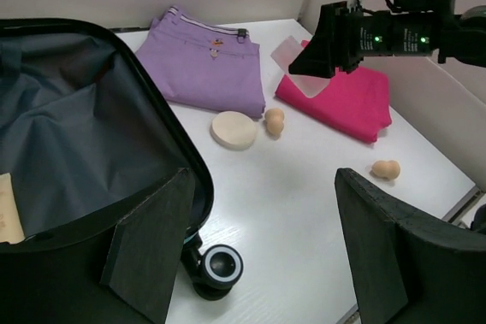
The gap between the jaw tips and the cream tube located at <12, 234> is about 0.386 m.
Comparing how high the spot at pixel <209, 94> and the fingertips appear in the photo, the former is higher.
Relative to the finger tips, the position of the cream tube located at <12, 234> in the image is lower.
